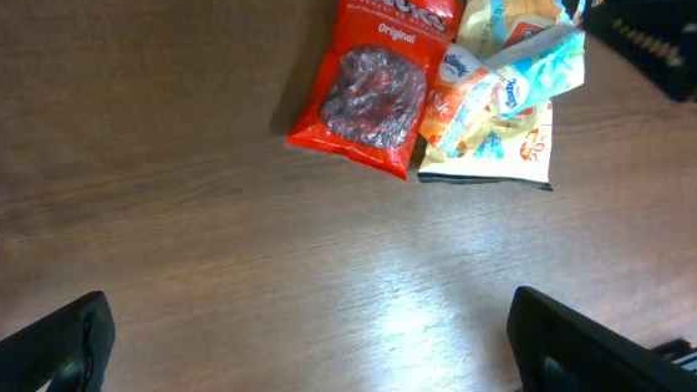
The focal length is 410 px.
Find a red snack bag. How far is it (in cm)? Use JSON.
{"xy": [400, 11], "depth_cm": 31.4}
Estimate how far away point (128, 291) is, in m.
0.322
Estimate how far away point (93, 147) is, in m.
0.298
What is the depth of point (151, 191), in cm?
31.5
